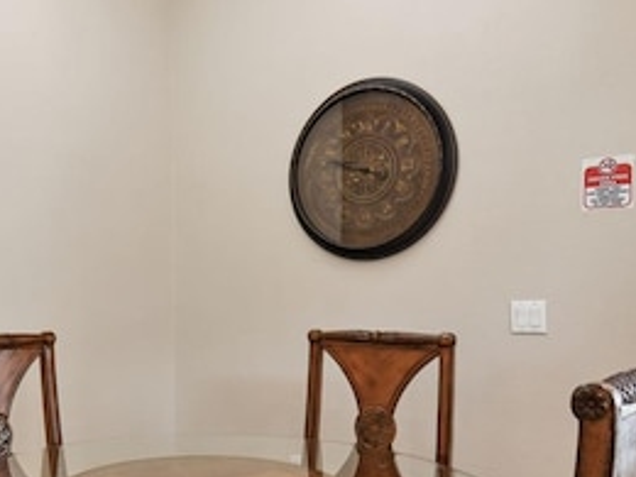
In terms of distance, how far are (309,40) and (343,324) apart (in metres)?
1.19

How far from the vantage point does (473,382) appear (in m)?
2.52

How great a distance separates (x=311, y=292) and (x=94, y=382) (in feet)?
3.34

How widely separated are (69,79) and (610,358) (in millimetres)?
2284

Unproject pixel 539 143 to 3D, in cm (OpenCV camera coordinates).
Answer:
(72, -30, 248)

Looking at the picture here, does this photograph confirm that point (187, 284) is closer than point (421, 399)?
No

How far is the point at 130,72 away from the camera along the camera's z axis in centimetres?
312

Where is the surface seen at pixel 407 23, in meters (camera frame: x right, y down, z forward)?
(0.31, -0.79, 2.75)

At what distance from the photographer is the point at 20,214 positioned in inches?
99.4

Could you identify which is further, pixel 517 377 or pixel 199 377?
pixel 199 377

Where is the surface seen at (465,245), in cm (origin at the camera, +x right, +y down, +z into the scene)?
(51, 4, 257)

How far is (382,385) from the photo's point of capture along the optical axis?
2131mm

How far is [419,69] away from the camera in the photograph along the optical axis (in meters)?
2.71

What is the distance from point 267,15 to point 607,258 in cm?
171

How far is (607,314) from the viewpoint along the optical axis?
232cm

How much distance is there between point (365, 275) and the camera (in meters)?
2.75

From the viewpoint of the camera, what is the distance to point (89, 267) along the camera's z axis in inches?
110

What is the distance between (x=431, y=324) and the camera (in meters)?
2.58

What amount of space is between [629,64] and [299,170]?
47.0 inches

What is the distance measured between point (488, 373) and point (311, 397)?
67cm

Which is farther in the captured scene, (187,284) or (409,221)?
(187,284)
